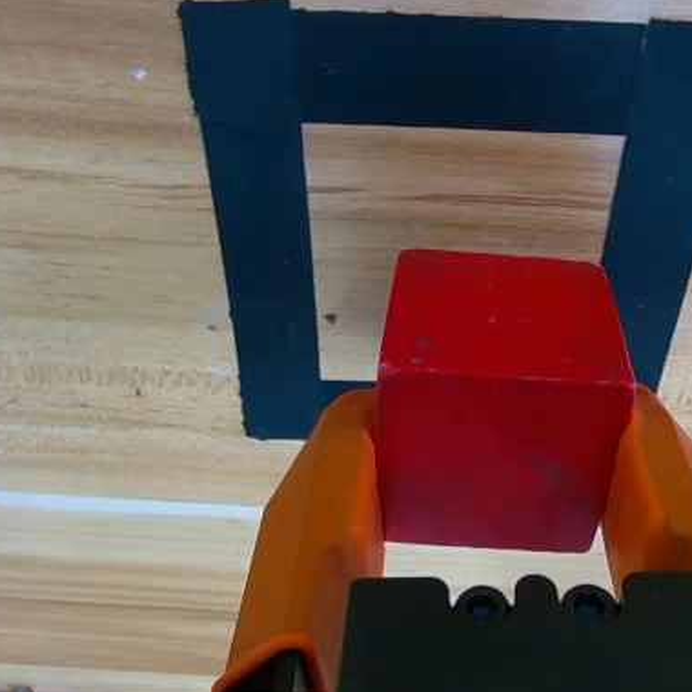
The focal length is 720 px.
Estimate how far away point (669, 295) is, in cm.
15.8
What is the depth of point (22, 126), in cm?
14.0
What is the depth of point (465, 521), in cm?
13.4
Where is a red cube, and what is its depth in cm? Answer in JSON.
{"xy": [507, 379], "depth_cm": 11.5}
